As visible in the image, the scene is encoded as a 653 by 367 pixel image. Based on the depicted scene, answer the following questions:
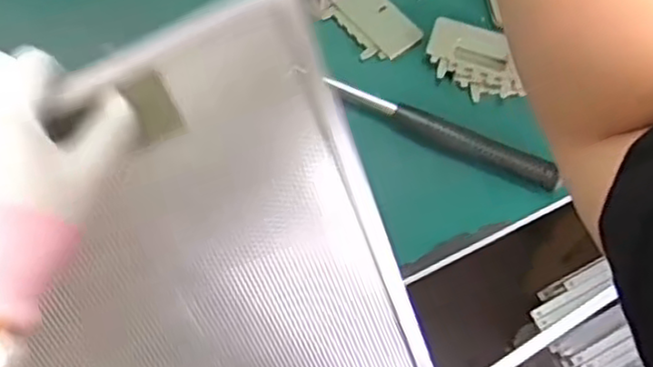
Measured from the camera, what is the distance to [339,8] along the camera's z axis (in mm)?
606

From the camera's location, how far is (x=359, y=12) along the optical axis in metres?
0.61

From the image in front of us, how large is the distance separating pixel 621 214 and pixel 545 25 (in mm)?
83

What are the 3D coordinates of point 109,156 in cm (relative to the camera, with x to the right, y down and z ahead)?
(-10.6, -1.3, 32.7)

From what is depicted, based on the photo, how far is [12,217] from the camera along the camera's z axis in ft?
0.99

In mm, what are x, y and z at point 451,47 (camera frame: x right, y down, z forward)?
(101, -112, 590)

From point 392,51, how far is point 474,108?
8.2 cm

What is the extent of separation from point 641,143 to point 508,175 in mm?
261

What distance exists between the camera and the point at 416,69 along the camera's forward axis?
596mm

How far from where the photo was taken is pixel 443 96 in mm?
594

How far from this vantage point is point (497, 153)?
1.836ft

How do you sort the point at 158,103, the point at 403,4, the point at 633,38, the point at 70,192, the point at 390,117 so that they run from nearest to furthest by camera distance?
the point at 633,38 < the point at 70,192 < the point at 158,103 < the point at 390,117 < the point at 403,4

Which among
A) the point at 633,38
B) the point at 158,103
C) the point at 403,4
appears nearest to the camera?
the point at 633,38

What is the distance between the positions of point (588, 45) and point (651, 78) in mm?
26

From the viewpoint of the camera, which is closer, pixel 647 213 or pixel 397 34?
pixel 647 213

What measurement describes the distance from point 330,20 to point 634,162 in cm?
35.7

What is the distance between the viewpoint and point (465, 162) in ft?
1.83

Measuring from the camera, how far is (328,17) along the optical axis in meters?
0.61

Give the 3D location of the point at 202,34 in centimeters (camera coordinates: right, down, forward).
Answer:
(-6.7, -8.0, 36.5)

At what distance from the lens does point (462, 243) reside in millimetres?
550

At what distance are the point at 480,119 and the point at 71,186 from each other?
368 millimetres

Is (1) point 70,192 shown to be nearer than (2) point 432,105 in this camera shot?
Yes

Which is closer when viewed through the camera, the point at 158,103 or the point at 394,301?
the point at 158,103
